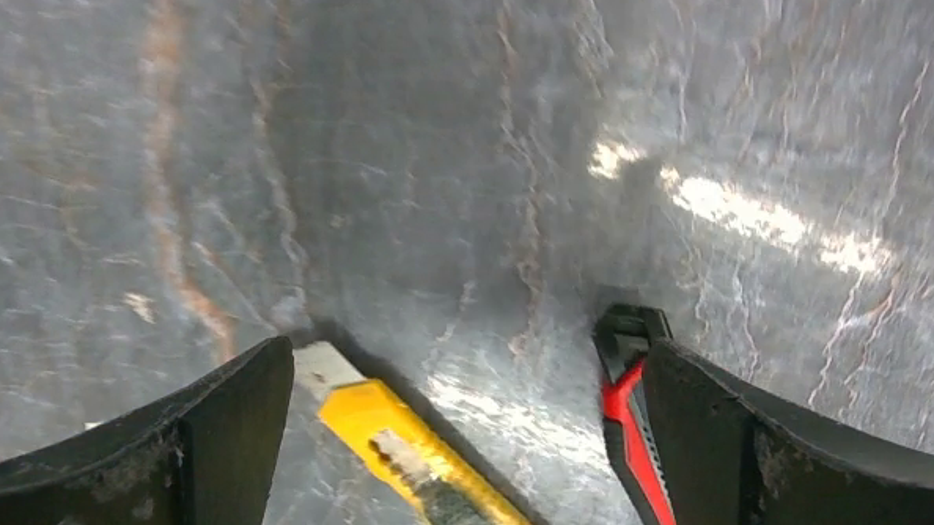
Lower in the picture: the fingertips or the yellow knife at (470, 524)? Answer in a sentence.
The yellow knife at (470, 524) is lower in the picture.

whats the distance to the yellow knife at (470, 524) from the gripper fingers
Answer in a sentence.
Right now, the yellow knife at (470, 524) is 0.067 m from the gripper tips.

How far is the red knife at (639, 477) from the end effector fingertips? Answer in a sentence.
The gap between the jaw tips and the red knife at (639, 477) is about 0.065 m.

